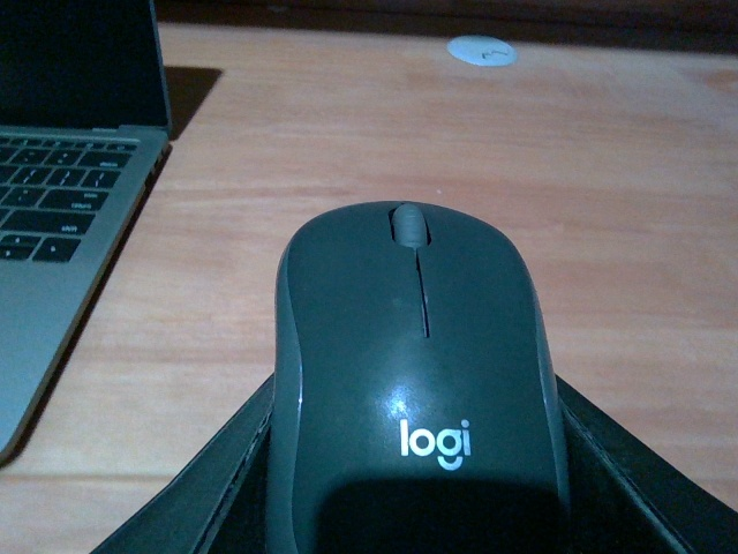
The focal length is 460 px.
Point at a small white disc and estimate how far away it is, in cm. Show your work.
Pixel: (483, 49)
Edges: (447, 51), (516, 51)
Apparent size = 516 - 447 = 69 px
Real size ≈ 7.3 cm
Distance from the camera = focal length × real size / apparent size = 460 × 7.3 / 69 = 48.7 cm
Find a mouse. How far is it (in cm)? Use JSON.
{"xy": [415, 324], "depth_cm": 8.1}
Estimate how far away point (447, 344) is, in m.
0.079
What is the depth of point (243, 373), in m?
0.197
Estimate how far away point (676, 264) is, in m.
0.264
